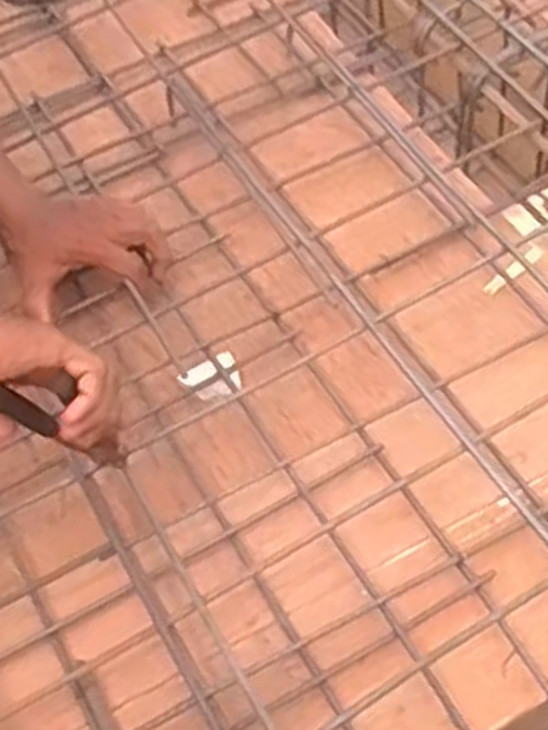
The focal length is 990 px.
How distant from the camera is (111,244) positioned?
0.96 m

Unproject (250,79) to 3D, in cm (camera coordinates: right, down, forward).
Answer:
(-2.6, -32.5, 118.1)

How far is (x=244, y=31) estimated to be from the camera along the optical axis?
122.4cm

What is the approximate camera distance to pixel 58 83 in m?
1.23

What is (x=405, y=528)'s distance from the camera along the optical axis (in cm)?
81.6

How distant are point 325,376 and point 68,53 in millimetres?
578

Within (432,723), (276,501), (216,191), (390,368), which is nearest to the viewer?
(432,723)

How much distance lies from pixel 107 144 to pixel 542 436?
0.59 meters

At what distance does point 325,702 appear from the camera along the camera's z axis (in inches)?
28.61

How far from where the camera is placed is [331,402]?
92.8cm

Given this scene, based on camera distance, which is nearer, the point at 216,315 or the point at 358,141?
the point at 216,315

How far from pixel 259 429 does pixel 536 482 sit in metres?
0.25

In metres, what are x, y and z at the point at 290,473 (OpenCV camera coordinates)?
(0.014, 0.093, 0.841)

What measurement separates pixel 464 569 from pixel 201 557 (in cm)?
21.8

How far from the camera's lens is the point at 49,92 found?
122.0 cm

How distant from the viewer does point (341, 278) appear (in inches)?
37.63

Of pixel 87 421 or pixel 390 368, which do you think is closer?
pixel 87 421

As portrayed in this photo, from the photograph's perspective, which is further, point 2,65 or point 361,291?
point 2,65

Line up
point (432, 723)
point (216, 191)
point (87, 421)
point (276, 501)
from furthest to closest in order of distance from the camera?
1. point (216, 191)
2. point (276, 501)
3. point (432, 723)
4. point (87, 421)

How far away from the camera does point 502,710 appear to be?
72.9 cm

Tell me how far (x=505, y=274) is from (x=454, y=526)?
0.29 m

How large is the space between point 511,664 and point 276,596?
0.19 metres

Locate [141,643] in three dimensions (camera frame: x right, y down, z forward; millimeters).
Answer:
(-104, 218, 764)
